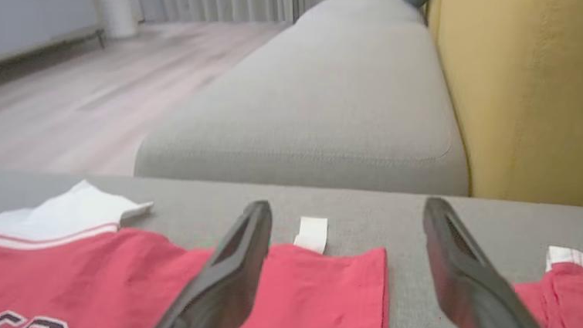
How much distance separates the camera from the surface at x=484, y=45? Approx. 56.1 cm
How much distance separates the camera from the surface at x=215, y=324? Approx. 7.5 cm
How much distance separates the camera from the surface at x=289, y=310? Approx. 26.1 cm
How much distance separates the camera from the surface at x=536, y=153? Approx. 43.6 cm
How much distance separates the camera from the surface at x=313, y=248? Approx. 32.1 cm
